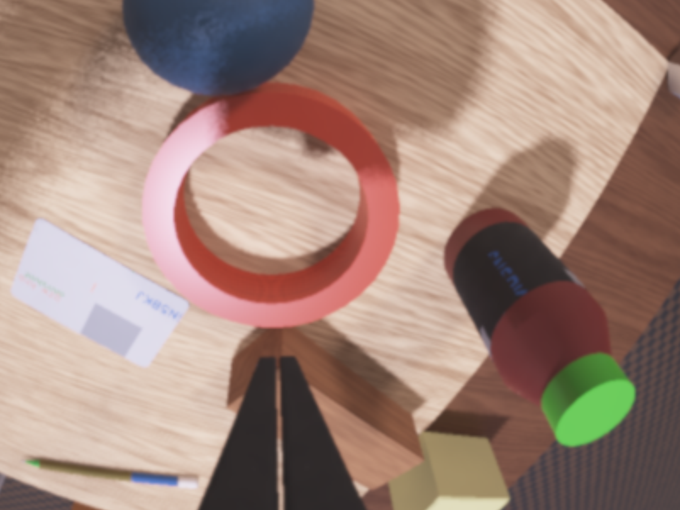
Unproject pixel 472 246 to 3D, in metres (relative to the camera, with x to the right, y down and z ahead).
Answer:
(0.057, -0.004, 0.201)

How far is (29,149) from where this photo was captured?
175 millimetres

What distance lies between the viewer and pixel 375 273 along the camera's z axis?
19.8 cm

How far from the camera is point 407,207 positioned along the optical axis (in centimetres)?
21.2

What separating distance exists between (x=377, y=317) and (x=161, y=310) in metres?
0.108

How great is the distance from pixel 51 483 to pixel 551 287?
1.201 ft

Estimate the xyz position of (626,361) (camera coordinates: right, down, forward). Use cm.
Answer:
(84.8, 30.6, 121.2)

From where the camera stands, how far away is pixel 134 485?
0.297 m

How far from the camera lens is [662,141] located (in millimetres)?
210

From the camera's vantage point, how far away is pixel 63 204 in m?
0.190

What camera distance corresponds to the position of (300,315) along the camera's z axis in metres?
0.205

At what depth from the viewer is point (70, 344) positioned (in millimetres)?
229
